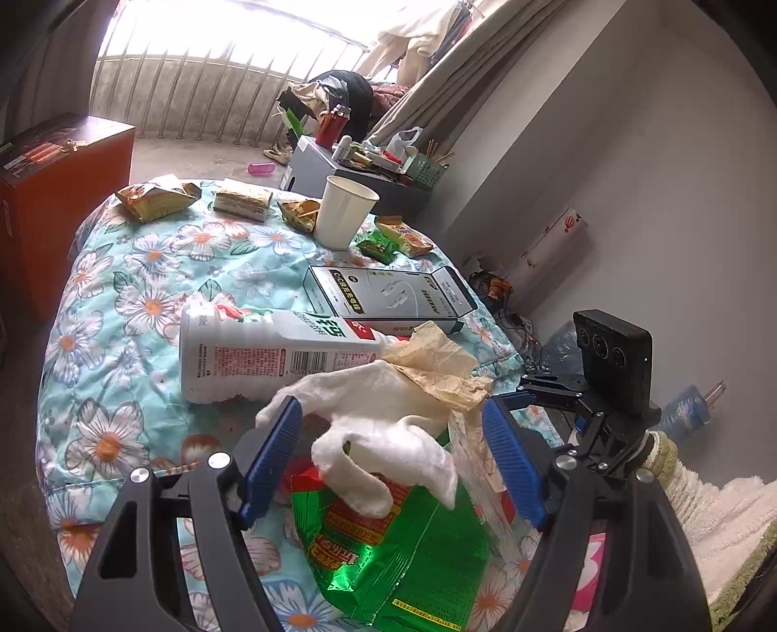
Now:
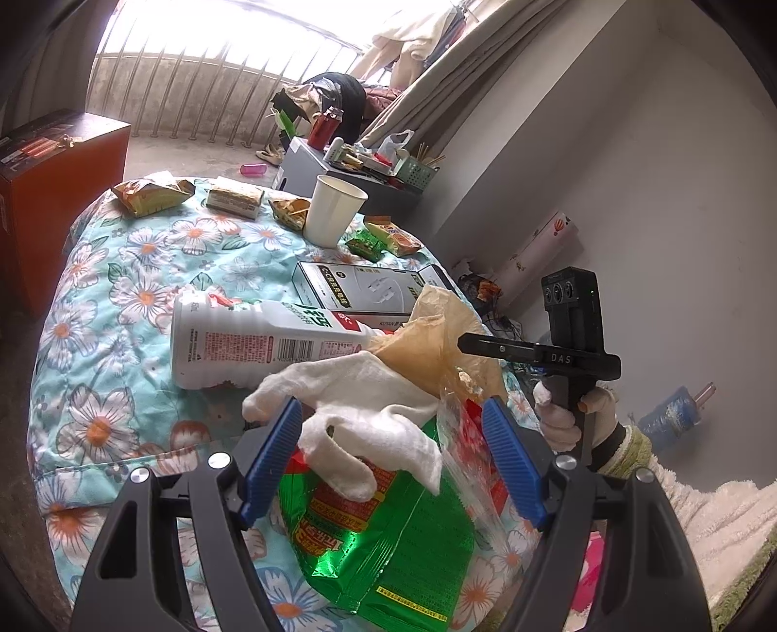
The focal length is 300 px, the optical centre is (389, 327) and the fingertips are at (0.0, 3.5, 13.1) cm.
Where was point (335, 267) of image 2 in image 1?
[347, 270]
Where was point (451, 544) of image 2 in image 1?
[466, 554]
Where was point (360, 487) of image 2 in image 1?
[376, 504]
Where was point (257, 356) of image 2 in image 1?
[269, 369]
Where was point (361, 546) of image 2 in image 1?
[377, 559]
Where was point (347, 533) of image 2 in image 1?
[363, 547]
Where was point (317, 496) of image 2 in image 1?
[333, 510]
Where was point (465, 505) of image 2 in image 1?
[480, 515]
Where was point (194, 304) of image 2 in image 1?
[203, 317]
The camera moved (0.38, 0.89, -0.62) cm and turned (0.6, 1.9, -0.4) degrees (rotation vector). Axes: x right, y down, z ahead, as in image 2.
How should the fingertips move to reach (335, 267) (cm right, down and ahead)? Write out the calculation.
In image 1: (347, 270)
Lens distortion: small
Without the rotation = (347, 270) rotated by (-0.6, -1.9, 0.4) degrees = (337, 273)
Parallax in y = 273 - 267 = 6 px, too small to triangulate
Estimated depth ≈ 32.3 cm
Right of the camera ≈ -5.9 cm
Down from the camera ≈ -6.7 cm
From the fingertips = (right, down, depth) - fingertips = (-5.9, -6.7, 32.3) - (0.0, 3.5, 13.1) = (-5.9, -10.2, 19.2) cm
Between the fingers? no
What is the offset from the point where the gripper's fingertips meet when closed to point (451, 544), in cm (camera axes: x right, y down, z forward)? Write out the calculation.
In image 1: (466, 554)
Lens distortion: too large to triangulate
Estimated depth ≈ 16.2 cm
Right of the camera ≈ 4.3 cm
Down from the camera ≈ 14.8 cm
From the fingertips = (right, down, depth) - fingertips = (4.3, 14.8, 16.2) - (0.0, 3.5, 13.1) = (4.3, 11.3, 3.1) cm
Between the fingers? no
